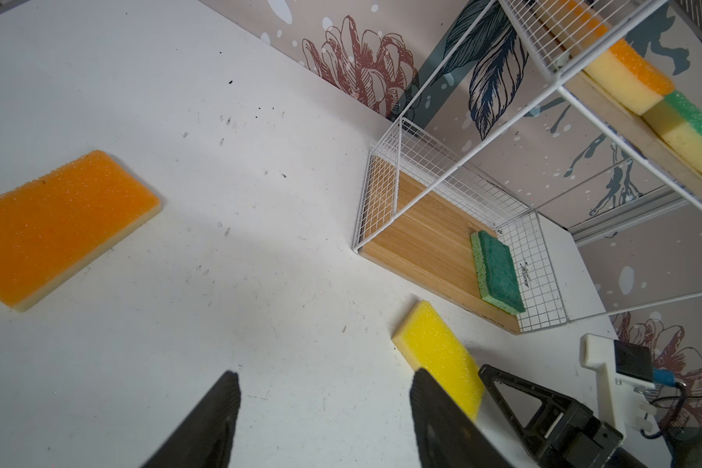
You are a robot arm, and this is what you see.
Suppose a cable pulls the green sponge located at (494, 262) and the orange sponge located at (28, 237) toward the lens at the same speed. Does the green sponge located at (494, 262) arrive first?
Answer: no
Which side of the orange sponge located at (28, 237) would I tap, left or right as seen in the image, to move it closer to the green sponge located at (494, 262)?
Answer: left
Suppose the camera faces due south. Is the orange sponge located at (28, 237) on the west or east side of the green sponge located at (494, 262)?
Answer: east
With scissors working down from the picture's top, which of the green sponge located at (494, 262) or the yellow sponge located at (431, 348) do they reach first?
Answer: the green sponge
With focus locked on the orange sponge located at (28, 237), does the green sponge located at (494, 262) sit in front of the focus or behind the focus?
Answer: behind the focus
